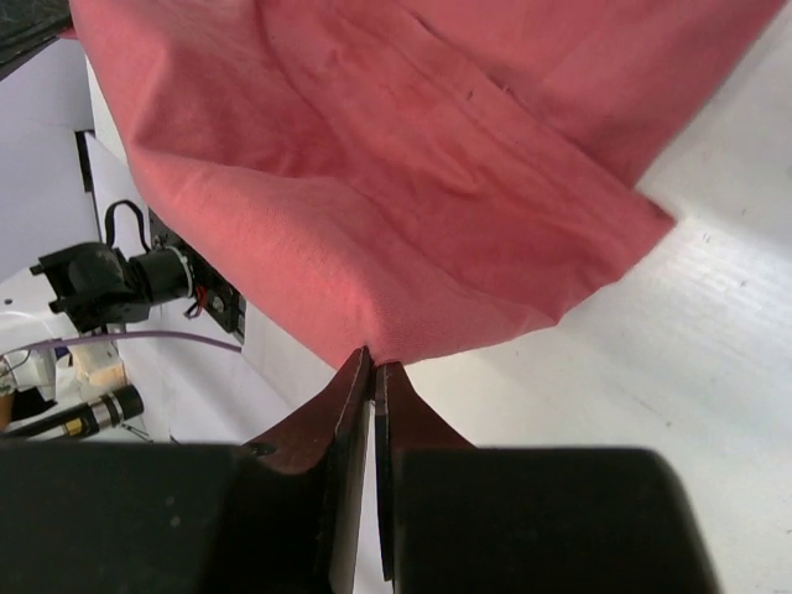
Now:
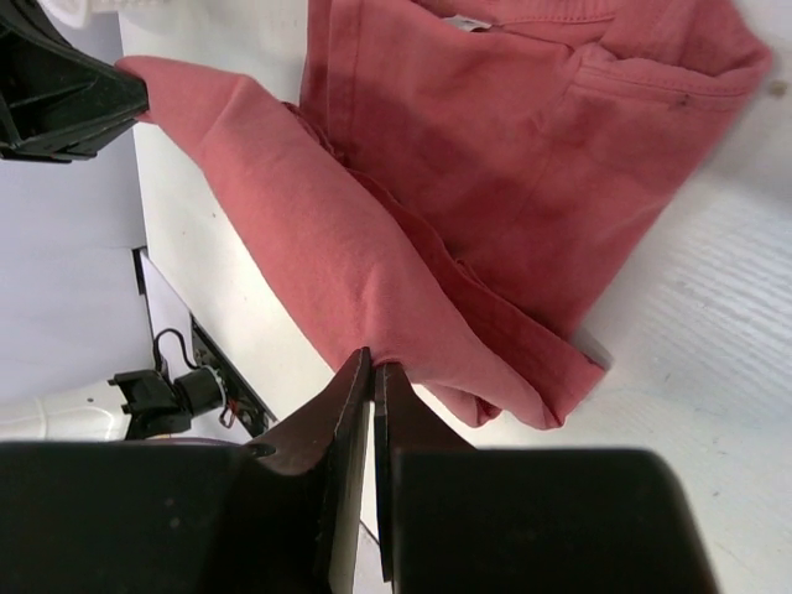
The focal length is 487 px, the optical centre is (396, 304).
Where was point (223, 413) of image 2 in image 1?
[190, 309]
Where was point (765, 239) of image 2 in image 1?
out of view
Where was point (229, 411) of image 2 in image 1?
[197, 305]
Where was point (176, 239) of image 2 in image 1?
hidden
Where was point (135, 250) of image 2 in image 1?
[79, 133]
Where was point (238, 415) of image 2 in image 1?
[206, 306]
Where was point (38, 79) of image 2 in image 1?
out of view
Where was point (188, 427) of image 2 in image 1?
[146, 317]
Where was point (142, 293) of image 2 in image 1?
[90, 190]
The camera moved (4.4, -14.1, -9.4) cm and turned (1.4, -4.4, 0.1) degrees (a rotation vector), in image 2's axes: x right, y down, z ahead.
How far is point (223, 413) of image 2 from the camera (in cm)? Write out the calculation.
Same point in image 1: (190, 309)
Lens distortion: small
Corrected for the turn = (190, 309) rotated by (-1.4, 4.4, -0.1) degrees = (233, 321)
Shift in y = 321 - 413 = -92 px
Pixels from centre = 321 - 304 = 17 px
Depth = (focal length * move down - pixels from centre * move ahead) / shift = (487 * (-14.1) - 17 * (-9.4)) / (-92) = (-6866.7 - (-159.8)) / (-92) = -6706.9 / (-92) = 72.9 cm
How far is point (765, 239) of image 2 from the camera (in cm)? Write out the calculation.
Same point in image 1: out of view, so can't triangulate
Estimated depth: about 18.8 cm
